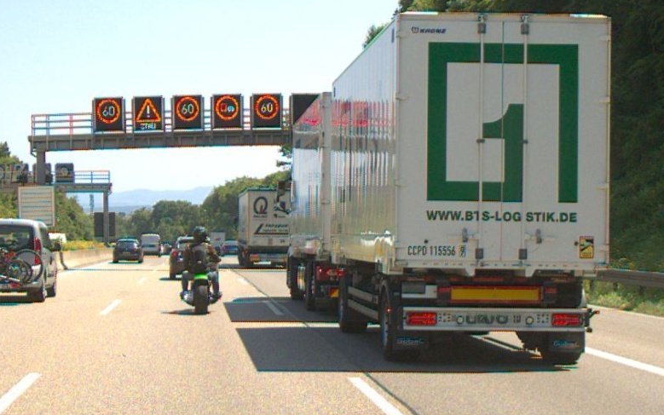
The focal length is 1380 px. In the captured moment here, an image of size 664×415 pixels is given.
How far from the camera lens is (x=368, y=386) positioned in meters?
13.8

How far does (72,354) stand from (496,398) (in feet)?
20.4

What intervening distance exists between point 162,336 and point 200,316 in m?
4.71

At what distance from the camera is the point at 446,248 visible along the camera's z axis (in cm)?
1580

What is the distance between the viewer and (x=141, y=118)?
217ft

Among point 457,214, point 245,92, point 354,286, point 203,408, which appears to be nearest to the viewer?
point 203,408

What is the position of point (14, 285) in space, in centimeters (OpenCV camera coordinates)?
(-668, 156, 2855)

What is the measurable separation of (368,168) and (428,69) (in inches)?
133

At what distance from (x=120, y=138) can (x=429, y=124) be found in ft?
170

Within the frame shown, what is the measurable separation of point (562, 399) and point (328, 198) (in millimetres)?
11869

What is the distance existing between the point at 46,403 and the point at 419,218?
5.36 metres

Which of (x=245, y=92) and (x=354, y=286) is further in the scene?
(x=245, y=92)

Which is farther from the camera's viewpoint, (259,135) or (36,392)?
(259,135)

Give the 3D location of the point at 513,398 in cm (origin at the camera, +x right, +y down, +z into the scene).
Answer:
(168, 170, 1300)

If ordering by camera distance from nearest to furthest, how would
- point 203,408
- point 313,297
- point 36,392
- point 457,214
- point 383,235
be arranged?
point 203,408, point 36,392, point 457,214, point 383,235, point 313,297

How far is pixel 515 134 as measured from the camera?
15.9 m

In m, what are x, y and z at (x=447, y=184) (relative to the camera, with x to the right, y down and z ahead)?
(1.31, -0.25, 15.76)

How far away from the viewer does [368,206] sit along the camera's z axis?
19.0 meters

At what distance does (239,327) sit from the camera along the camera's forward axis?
72.8ft

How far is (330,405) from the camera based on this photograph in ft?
40.0

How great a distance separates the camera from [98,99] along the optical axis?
65756mm

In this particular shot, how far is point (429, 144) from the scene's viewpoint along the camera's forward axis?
15766 millimetres
